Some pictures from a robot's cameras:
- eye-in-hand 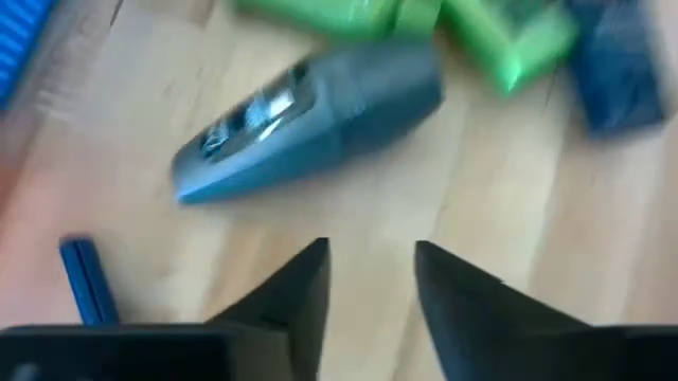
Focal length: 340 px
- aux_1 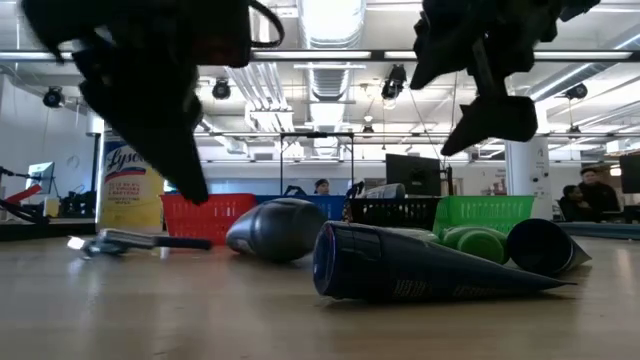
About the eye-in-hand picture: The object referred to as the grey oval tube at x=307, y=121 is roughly 108 millimeters long.
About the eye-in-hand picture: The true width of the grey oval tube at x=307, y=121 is 39 millimeters.
